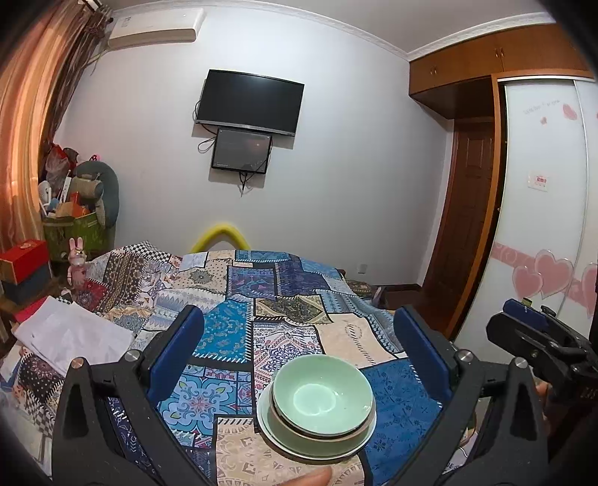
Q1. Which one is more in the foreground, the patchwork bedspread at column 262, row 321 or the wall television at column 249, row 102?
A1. the patchwork bedspread

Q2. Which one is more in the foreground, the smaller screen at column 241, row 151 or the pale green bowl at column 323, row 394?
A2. the pale green bowl

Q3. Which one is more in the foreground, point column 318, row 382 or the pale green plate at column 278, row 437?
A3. the pale green plate at column 278, row 437

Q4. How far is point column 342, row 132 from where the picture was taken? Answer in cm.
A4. about 168.5 cm

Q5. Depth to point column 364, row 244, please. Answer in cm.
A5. about 203.5 cm

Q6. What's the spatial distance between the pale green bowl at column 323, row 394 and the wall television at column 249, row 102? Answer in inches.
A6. about 65.3 in

